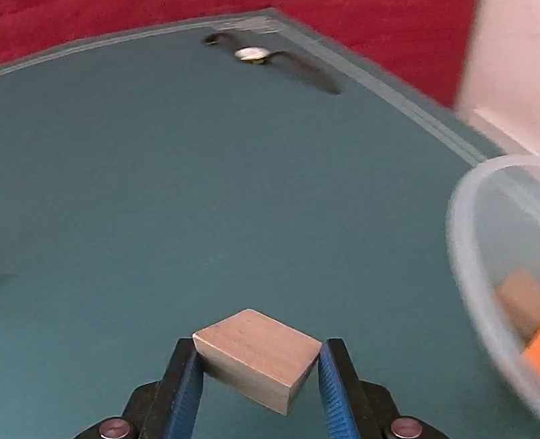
farther from camera: the spot at pixel (166,229) than the spot at pixel (31,410)? Return a boolean. true
Do you think the spot at pixel (482,119) or the spot at pixel (100,258) is closer to the camera? spot at pixel (100,258)
Could you tell me how far apart the spot at pixel (257,8) and the spot at pixel (31,410) really are in metres? Leave out the unit. 0.578
From the spot at pixel (445,165), how far is the spot at pixel (100,258) in metres? Leave out the unit. 0.248
